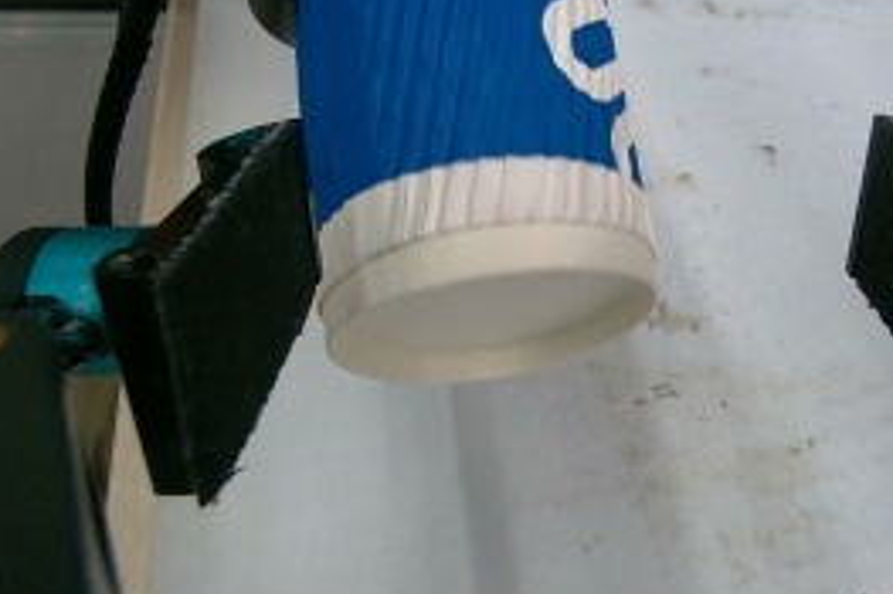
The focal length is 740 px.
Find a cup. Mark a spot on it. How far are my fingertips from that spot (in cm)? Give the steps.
Where the fingertips would meet: at (585, 245), depth ≈ 11.2 cm
Cup: at (480, 201), depth ≈ 10.2 cm
Ahead = object depth − fingertip depth = 10.2 − 11.2 = -1.0 cm
Right of the fingertips ≈ -1.5 cm
Down from the fingertips ≈ -0.7 cm
Distance = √(ahead² + right² + down²) = √((-1.0)² + (-1.5)² + (-0.7)²) = 1.9 cm
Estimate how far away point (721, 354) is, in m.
0.268
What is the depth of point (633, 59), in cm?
38.6
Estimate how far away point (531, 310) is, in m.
0.115
